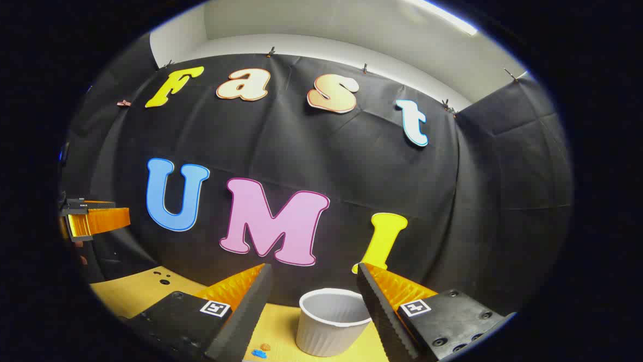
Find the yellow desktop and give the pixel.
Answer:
(129, 292)

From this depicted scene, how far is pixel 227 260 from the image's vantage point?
0.567m

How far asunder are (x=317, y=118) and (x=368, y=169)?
322mm

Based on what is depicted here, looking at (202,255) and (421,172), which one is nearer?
(202,255)

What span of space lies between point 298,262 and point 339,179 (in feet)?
1.318

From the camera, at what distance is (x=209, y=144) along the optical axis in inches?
22.65

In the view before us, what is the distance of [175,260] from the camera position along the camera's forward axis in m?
0.450

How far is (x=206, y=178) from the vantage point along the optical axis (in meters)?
0.564

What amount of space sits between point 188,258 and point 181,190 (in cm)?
31.9

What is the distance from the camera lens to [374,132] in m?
0.740

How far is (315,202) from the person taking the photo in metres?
0.640

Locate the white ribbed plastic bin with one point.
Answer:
(333, 322)

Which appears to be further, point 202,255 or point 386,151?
point 386,151

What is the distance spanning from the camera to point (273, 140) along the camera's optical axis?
24.80 inches

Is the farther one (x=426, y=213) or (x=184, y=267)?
(x=426, y=213)

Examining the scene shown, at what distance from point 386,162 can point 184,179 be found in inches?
33.17

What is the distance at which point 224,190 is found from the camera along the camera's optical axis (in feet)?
1.955

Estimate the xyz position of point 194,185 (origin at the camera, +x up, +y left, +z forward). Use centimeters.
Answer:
(-1.0, 48.7, 53.6)

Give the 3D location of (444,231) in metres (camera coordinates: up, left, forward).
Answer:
(-0.304, -0.694, 0.755)
